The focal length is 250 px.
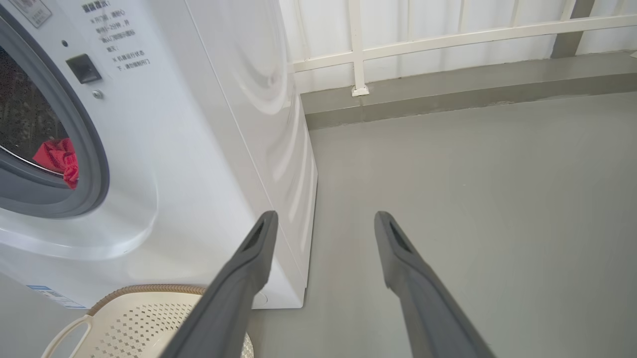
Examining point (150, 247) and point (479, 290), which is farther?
point (479, 290)

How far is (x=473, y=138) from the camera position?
763mm

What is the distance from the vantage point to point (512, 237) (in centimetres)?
49.0

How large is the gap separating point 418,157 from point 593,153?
441 millimetres

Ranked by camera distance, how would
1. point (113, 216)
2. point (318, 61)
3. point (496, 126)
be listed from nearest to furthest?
point (113, 216) < point (496, 126) < point (318, 61)

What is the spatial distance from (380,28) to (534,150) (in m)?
0.675

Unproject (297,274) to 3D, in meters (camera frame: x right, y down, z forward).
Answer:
(-0.037, 0.168, 0.429)

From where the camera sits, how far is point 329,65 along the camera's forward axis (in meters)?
0.949

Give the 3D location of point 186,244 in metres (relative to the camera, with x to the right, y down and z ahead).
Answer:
(-0.177, 0.088, 0.325)

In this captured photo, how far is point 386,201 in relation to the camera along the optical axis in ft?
2.085

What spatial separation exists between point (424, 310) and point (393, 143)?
31.77 inches

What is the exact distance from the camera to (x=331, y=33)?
0.935m

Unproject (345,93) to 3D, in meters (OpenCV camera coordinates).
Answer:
(0.117, -0.369, 1.047)

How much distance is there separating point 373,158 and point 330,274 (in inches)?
16.22

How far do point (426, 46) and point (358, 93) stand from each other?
0.969ft

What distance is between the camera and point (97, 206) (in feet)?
1.036

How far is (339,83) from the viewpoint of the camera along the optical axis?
107.1cm

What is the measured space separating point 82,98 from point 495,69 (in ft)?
4.186

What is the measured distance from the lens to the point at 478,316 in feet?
1.308

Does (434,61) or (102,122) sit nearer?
(102,122)

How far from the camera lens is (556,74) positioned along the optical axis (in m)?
0.861

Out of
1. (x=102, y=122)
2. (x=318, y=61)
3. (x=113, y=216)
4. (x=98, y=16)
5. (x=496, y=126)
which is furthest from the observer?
(x=318, y=61)
